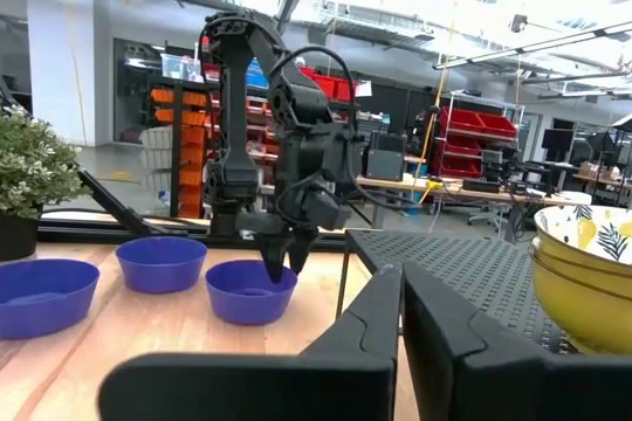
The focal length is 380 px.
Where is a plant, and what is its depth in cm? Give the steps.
Location: (31, 177)
Edges: (35, 119), (35, 218)
Apparent size = 218 − 119 = 99 px
Physical size ≈ 13.4 cm
Depth = focal length × physical size ÷ apparent size = 380 × 13.4 ÷ 99 = 51.4 cm
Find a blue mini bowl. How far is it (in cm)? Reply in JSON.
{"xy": [152, 278], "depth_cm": 50.0}
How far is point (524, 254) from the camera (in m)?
0.430
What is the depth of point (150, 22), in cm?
452.4
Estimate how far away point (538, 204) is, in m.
2.799
